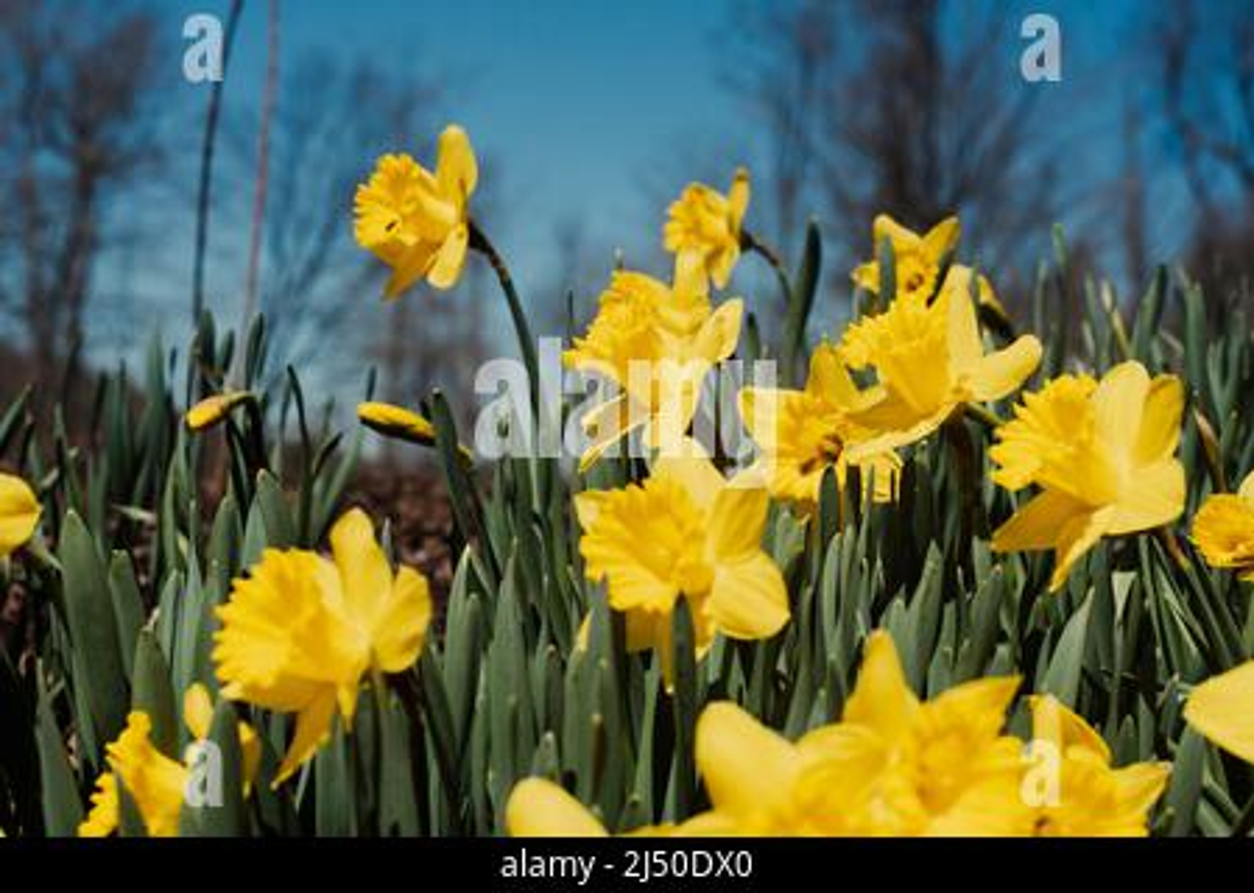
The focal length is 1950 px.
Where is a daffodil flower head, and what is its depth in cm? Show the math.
Location: (319, 632)
Endpoints: (249, 701), (386, 559)
Size in the image = sqrt((386 - 249)**2 + (701 - 559)**2) = 197 px
Real size ~ 7.0 cm
Depth = focal length * real size / size in the image = 1950 * 7.0 / 197 = 69.3 cm
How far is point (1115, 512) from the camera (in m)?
0.784
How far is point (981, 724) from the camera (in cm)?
63.4
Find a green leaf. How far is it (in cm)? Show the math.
Location: (93, 629)
Endpoints: (71, 512), (113, 738)
Size in the image = sqrt((113 - 71)**2 + (738 - 512)**2) = 230 px
Real size ~ 9.9 cm
Depth = focal length * real size / size in the image = 1950 * 9.9 / 230 = 83.9 cm
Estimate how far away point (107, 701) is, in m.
0.843
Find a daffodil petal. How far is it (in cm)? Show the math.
Location: (403, 623)
Endpoints: (389, 671), (414, 570)
Size in the image = sqrt((414 - 389)**2 + (671 - 570)**2) = 104 px
Real size ~ 3.7 cm
Depth = focal length * real size / size in the image = 1950 * 3.7 / 104 = 69.4 cm
